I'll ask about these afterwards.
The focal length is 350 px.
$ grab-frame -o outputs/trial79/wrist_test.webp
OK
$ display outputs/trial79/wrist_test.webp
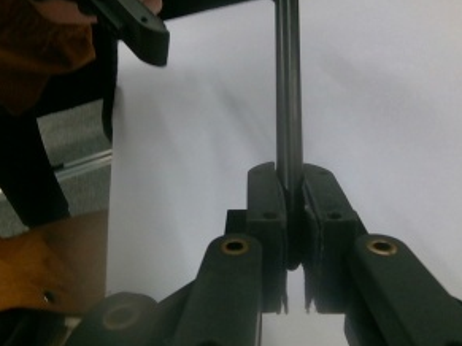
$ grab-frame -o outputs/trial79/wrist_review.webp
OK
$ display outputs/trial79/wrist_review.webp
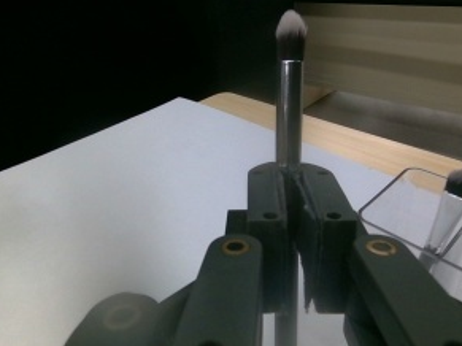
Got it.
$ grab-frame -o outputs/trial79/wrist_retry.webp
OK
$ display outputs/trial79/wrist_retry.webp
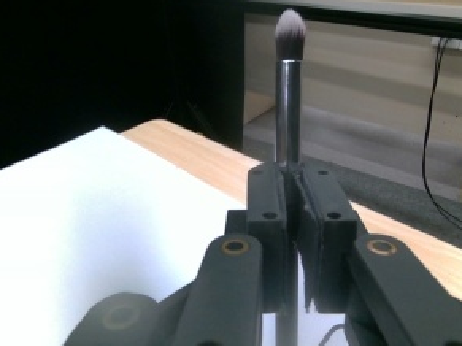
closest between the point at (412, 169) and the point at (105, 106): point at (105, 106)
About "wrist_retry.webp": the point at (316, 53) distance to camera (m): 1.362
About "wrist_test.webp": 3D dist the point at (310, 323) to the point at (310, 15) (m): 0.374
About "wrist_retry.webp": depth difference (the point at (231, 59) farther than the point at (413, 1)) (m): 0.219
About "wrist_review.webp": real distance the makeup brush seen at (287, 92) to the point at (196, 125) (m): 0.430
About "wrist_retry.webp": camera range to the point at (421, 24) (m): 0.757
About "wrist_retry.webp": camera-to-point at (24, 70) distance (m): 0.800
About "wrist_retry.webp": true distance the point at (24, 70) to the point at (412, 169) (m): 1.447
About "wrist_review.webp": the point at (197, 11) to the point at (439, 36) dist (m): 0.852
